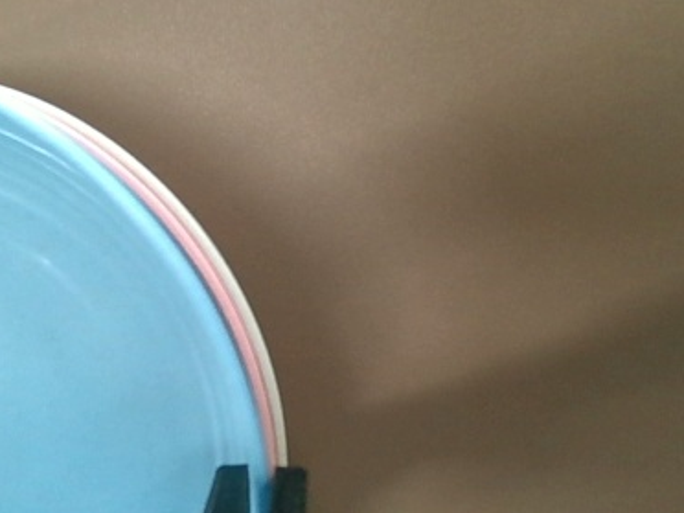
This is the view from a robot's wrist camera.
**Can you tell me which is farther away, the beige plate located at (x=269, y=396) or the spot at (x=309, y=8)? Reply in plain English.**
When the beige plate located at (x=269, y=396) and the spot at (x=309, y=8) are compared by camera distance, the farther is the spot at (x=309, y=8).

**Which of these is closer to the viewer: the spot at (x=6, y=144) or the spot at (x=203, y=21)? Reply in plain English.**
Of the spot at (x=6, y=144) and the spot at (x=203, y=21), the lower depth value goes to the spot at (x=6, y=144).

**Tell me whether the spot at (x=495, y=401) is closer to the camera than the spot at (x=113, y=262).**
Nope

